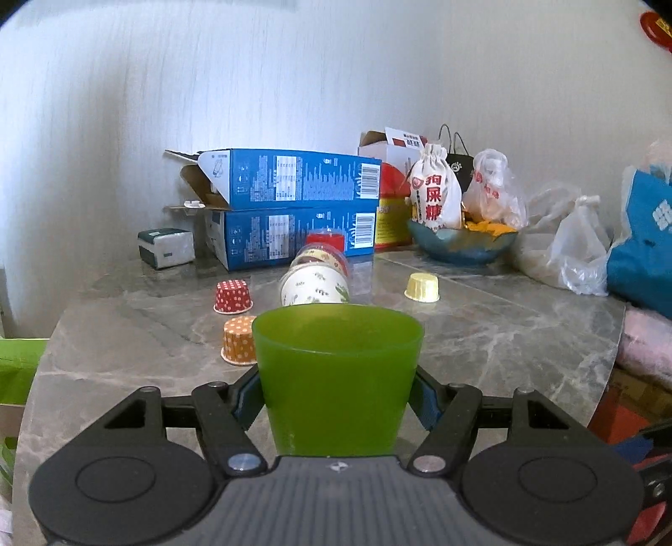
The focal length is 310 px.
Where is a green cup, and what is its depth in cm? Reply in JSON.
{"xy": [337, 378], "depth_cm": 9.8}
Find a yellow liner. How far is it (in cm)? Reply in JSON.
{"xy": [421, 287], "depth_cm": 39.8}
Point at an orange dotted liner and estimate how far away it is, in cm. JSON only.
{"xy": [238, 339], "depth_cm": 25.1}
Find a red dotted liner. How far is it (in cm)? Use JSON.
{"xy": [232, 297], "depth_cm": 35.0}
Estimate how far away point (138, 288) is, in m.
0.427
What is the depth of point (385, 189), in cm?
65.8
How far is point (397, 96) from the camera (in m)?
0.877
